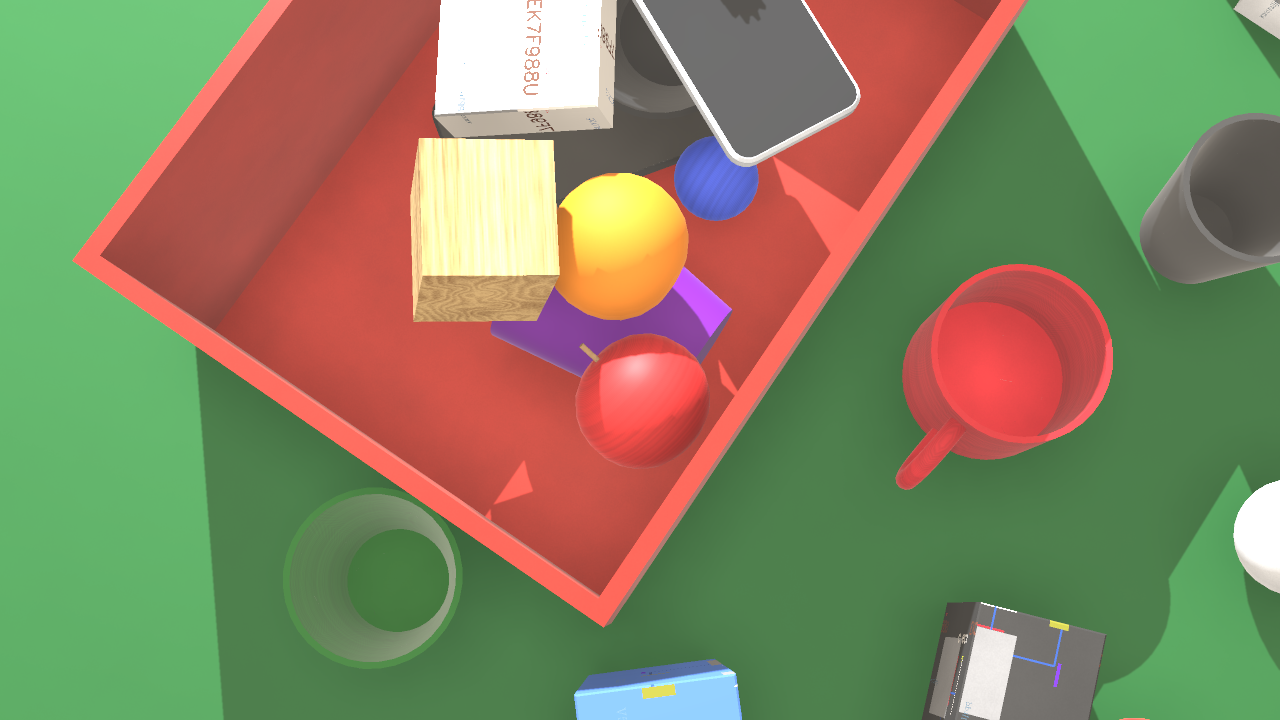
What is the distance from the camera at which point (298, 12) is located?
2.103ft

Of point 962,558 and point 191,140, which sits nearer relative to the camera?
point 191,140

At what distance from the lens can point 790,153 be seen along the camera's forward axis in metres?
0.791

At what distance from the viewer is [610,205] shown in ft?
2.091

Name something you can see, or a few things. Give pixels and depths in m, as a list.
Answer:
- ball [713, 181]: 0.746 m
- block [483, 229]: 0.613 m

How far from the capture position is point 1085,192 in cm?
79.1

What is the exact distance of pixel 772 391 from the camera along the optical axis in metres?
0.774

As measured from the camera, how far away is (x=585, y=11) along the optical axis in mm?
649

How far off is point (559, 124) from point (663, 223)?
0.218 feet

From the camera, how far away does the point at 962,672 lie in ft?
2.240

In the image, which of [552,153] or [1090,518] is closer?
[552,153]

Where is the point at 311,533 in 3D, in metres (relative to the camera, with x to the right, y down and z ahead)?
(-0.151, 0.080, 0.694)

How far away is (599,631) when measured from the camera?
75.4cm

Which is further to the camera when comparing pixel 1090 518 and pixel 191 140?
pixel 1090 518

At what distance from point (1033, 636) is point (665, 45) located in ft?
1.024

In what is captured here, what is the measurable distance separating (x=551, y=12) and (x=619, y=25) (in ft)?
0.433

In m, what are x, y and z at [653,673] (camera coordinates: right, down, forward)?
(0.006, 0.140, 0.675)

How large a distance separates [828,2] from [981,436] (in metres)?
0.255
